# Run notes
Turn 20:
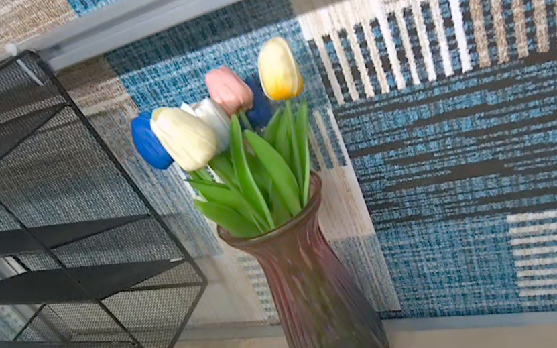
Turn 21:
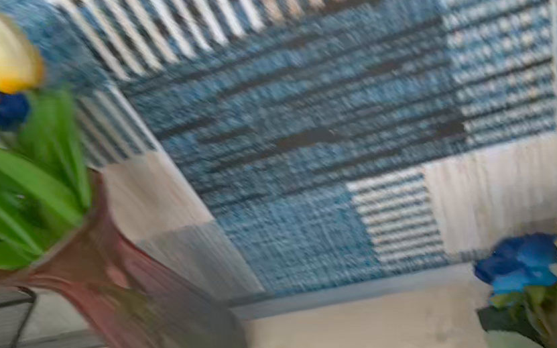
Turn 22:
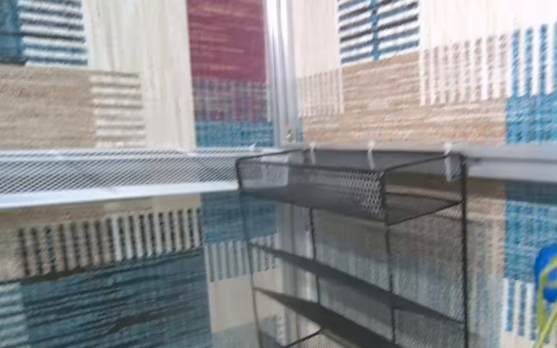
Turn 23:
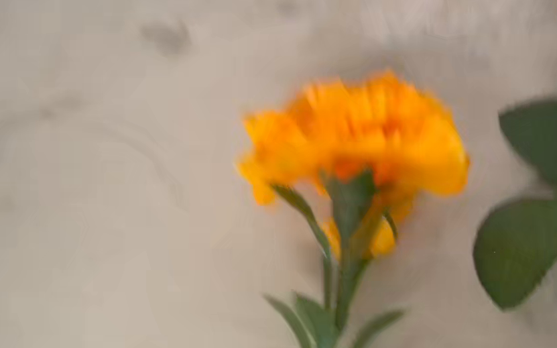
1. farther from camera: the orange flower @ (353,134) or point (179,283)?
point (179,283)
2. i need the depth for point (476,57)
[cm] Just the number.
19.9
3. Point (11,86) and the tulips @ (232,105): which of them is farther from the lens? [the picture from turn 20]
point (11,86)
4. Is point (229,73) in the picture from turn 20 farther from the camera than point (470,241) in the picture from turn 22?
No
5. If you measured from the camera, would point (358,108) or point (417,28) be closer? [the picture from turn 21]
point (417,28)
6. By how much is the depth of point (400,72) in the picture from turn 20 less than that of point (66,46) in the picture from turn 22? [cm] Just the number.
27.8
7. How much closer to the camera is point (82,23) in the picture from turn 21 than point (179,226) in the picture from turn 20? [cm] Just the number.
24.9
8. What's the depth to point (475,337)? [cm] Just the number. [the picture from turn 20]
44.0
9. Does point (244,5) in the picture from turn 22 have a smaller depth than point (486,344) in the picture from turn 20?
No
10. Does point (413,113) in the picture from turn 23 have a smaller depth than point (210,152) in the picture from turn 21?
Yes
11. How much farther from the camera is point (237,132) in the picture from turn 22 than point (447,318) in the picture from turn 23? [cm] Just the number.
64.3
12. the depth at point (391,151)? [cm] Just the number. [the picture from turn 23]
13.1
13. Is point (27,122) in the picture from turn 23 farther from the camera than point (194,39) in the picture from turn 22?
No
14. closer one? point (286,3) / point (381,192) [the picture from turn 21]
point (286,3)
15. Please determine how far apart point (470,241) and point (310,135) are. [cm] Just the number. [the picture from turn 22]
34.9
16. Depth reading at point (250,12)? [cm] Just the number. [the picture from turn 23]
22.5
